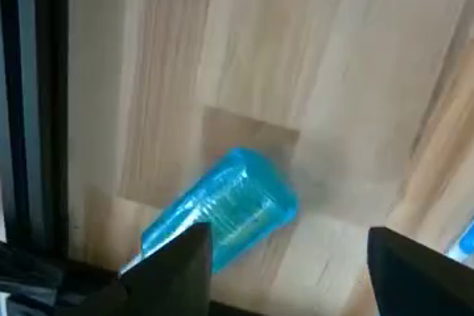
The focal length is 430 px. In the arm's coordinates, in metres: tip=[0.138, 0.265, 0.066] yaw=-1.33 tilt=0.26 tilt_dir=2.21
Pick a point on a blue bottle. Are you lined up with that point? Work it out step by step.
Blue bottle: at (240, 198)
Spot straight below the gripper: (316, 154)
Error right in the image ≈ -0.023 m
Error up in the image ≈ -0.010 m
Image right, in the arm's axes = (cos(yaw), sin(yaw)) = (cos(-1.33), sin(-1.33)) = (0.238, -0.971)
Image up, in the arm's axes = (-sin(yaw), cos(yaw)) = (0.971, 0.238)
Move = error right · image right + error up · image up = -0.023 · (0.238, -0.971) + (-0.010) · (0.971, 0.238) = (-0.015, 0.020) m
Goal = tip + move = (0.138, 0.265) + (-0.015, 0.020) = (0.123, 0.285) m
Length of the move = √((-0.015)² + 0.020²) = 0.025 m
Lined up (within 0.02 m)? 0.025 ≥ 0.02, so no
